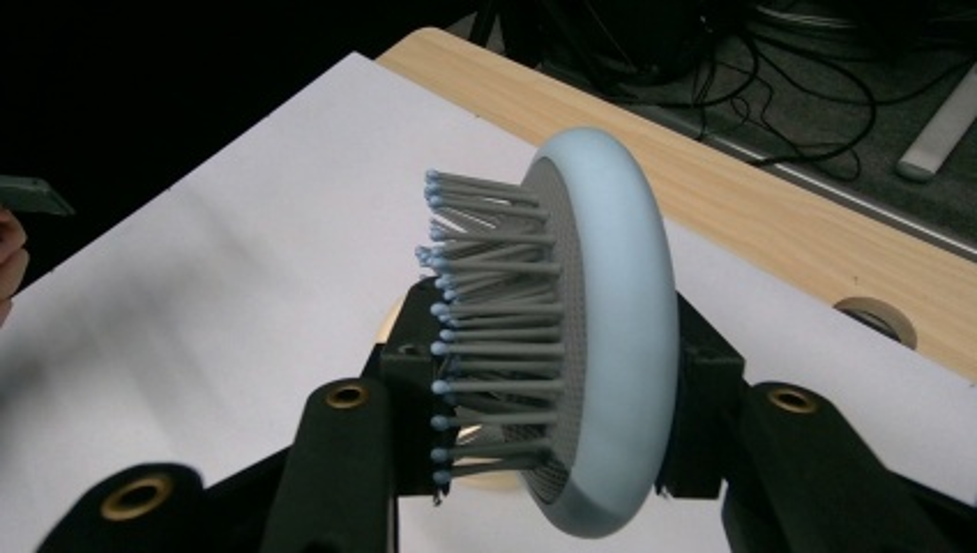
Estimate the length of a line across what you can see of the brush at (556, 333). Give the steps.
True size ~ 3.6 cm
Edges: (433, 342), (676, 325)
Apparent size = sqrt((676 - 433)**2 + (342 - 325)**2) = 244 px
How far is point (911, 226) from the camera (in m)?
1.05
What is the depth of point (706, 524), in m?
0.26
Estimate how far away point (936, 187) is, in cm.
110.0
